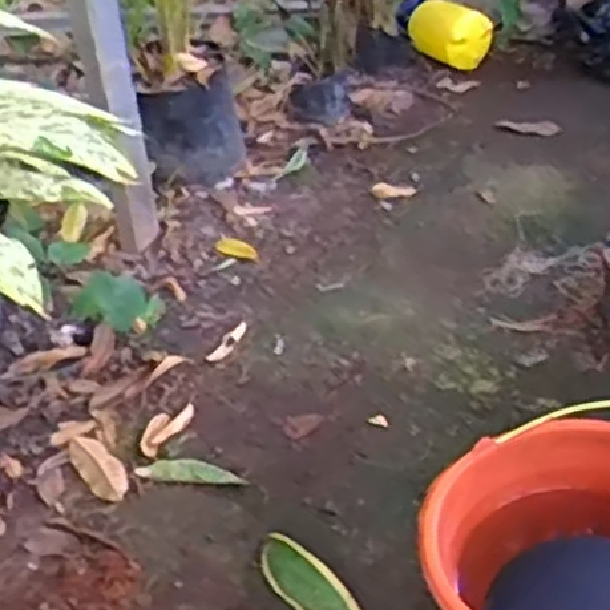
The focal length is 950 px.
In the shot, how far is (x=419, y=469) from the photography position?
1.15 metres

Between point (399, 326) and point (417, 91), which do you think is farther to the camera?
point (417, 91)

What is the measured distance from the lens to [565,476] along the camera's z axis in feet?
3.07

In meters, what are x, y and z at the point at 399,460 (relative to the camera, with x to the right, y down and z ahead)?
(0.116, 0.191, 1.165)

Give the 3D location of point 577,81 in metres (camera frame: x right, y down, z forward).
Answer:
(0.522, -0.428, 1.794)

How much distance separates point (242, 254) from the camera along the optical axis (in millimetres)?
1550

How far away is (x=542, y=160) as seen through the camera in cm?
161.5

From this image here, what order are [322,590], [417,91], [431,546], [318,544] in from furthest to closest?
[417,91], [318,544], [322,590], [431,546]

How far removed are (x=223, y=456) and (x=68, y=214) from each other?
57.4 centimetres

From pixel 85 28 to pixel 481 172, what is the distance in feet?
2.30

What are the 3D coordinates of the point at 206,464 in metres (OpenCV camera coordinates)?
(-0.123, 0.200, 1.197)

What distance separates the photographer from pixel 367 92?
1950 mm

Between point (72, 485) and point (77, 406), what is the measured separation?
0.15 m

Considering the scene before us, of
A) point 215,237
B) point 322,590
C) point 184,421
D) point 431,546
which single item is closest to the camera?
point 431,546

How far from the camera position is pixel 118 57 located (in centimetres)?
134.8

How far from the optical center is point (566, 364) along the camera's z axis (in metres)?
1.24

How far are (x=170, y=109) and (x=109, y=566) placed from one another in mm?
807

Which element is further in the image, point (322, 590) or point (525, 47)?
point (525, 47)

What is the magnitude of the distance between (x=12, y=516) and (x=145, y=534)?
0.18m

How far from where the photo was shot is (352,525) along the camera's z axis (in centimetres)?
109.6

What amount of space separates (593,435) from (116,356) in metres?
0.72

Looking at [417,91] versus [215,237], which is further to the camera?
[417,91]

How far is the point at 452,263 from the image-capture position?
1.45 meters
